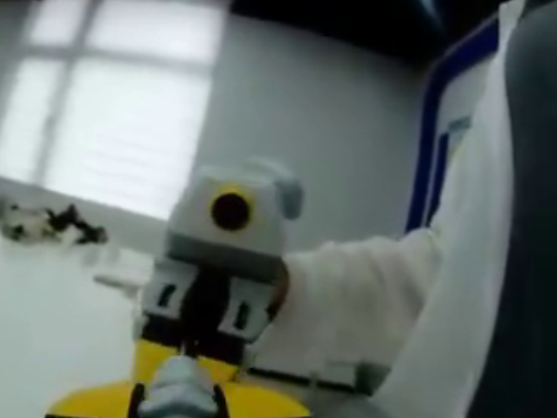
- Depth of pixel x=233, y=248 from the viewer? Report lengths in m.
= 0.231
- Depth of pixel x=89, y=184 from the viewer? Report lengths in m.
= 2.321
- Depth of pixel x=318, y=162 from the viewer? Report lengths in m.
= 2.579
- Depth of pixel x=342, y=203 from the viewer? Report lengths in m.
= 2.602
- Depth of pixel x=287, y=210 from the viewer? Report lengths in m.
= 0.252
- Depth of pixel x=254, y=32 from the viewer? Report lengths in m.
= 2.508
